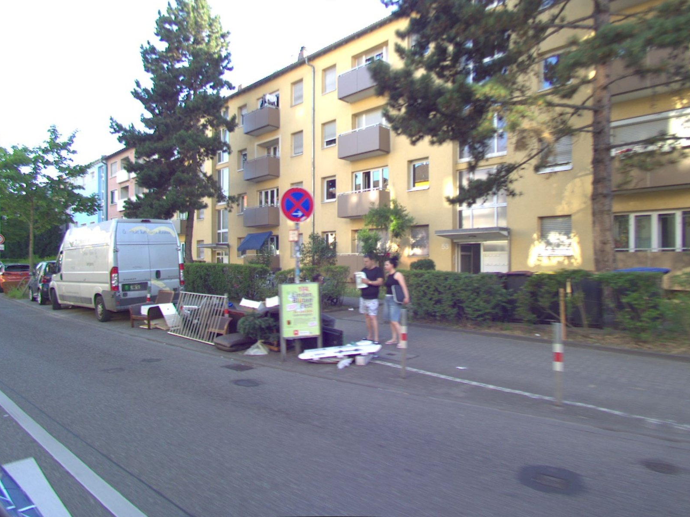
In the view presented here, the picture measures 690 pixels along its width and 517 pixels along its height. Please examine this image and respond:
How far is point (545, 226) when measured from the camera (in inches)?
589

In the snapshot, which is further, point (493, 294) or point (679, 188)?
point (679, 188)

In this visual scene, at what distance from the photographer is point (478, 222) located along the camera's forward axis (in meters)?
16.9

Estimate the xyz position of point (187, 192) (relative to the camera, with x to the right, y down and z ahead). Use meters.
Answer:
(-7.83, -3.18, 21.11)

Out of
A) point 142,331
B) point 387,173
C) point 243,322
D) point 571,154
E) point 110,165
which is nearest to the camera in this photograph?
point 243,322

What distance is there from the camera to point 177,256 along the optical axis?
12070mm

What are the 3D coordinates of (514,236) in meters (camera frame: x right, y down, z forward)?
(6.03, -0.77, 15.48)

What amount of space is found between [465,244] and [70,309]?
14.4 meters

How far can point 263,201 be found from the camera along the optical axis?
25.9 meters

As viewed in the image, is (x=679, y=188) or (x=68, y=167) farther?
(x=68, y=167)

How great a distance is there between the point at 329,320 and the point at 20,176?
1668 centimetres

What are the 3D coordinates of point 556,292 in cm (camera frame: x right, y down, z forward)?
(380, 60, 785)

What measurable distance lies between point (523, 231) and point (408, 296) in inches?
360

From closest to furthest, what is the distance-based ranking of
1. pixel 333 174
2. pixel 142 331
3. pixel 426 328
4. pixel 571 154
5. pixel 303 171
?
pixel 426 328 < pixel 142 331 < pixel 571 154 < pixel 333 174 < pixel 303 171

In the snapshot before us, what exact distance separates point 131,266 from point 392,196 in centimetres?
1147

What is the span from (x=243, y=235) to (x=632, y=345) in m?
23.1

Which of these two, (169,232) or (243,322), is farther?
(169,232)

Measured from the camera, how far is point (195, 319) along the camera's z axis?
922 centimetres

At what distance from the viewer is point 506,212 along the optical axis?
16158mm

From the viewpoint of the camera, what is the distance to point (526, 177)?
15170 millimetres

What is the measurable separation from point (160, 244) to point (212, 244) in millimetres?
18640

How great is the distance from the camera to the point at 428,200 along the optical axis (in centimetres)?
1790

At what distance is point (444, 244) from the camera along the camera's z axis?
1739 cm
